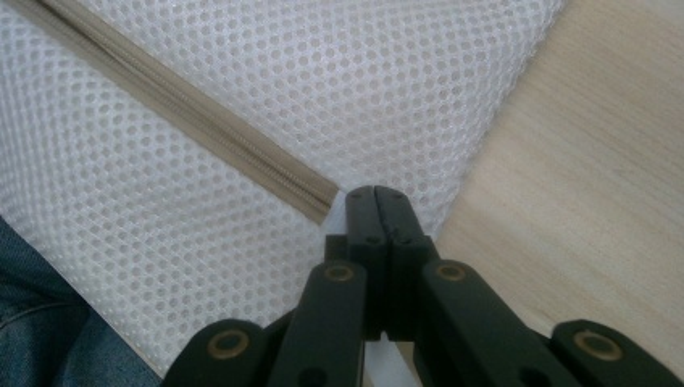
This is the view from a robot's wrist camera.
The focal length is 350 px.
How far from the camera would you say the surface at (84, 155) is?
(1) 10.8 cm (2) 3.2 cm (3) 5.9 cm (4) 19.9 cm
1

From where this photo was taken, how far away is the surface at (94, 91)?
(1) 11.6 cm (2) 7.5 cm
1

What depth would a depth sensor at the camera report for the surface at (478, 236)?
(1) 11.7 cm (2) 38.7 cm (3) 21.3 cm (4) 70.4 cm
1

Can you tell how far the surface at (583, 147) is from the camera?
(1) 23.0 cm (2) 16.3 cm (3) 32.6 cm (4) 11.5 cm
4

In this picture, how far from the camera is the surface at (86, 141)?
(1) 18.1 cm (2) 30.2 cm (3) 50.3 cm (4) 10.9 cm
4

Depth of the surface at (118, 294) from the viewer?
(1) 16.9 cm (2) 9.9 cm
2

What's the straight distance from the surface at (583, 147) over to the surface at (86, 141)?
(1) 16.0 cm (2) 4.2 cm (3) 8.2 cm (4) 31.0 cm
1

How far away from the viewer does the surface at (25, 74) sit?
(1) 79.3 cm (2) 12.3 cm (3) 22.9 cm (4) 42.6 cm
2

